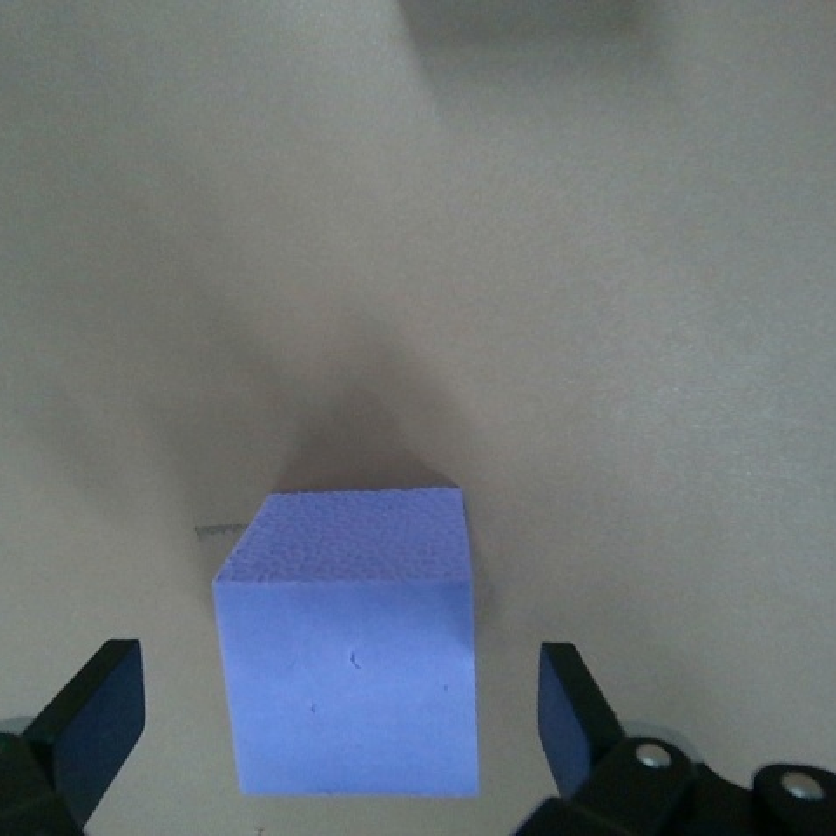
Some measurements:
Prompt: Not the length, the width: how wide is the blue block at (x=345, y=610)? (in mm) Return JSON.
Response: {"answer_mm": 55}

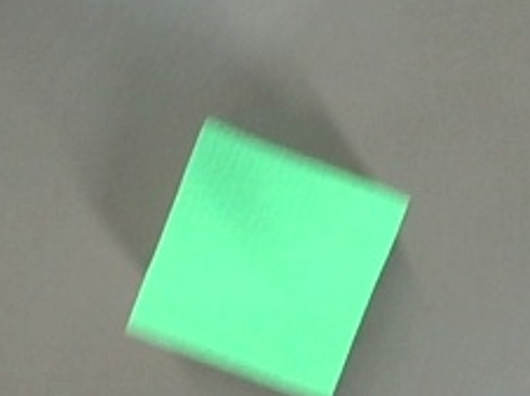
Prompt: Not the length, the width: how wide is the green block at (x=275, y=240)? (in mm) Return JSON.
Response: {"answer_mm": 58}

